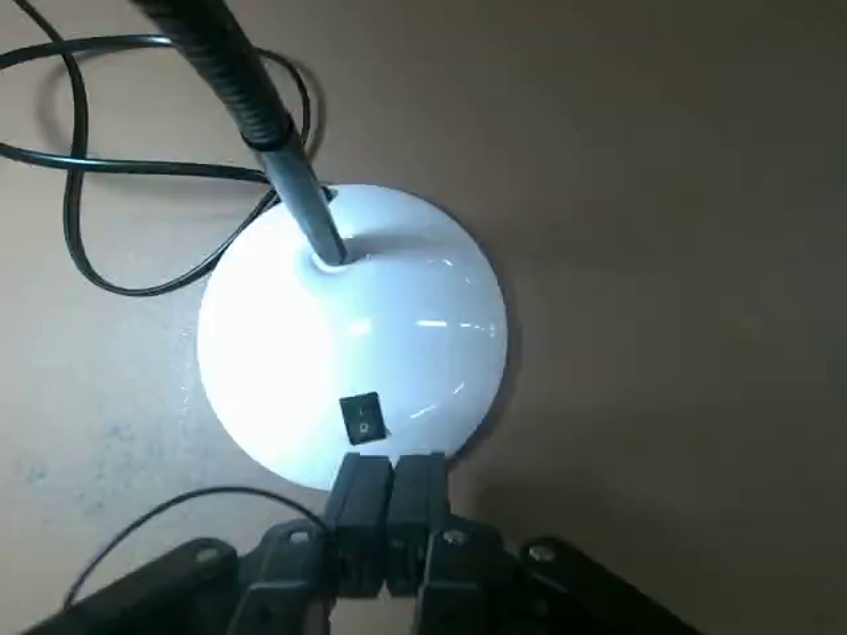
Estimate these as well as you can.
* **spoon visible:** false
* **true width of the small black switch:** 16 millimetres
